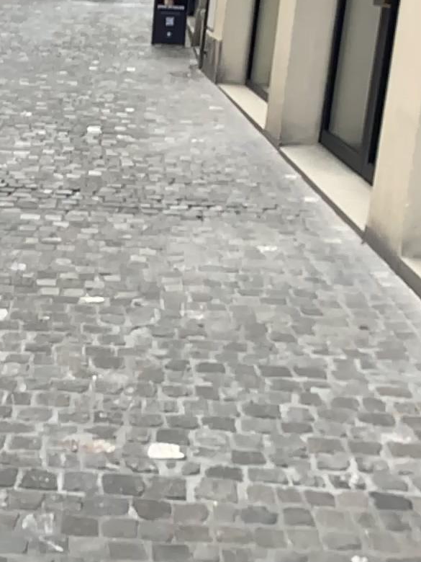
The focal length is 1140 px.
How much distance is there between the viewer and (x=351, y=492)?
2950 mm

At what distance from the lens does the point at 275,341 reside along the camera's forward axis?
391 centimetres

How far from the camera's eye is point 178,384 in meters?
3.49

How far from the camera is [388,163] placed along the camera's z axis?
4915mm

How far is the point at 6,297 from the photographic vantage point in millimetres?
4028

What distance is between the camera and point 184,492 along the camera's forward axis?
9.36ft

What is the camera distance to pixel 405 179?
15.9ft

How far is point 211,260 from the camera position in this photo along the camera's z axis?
463 cm
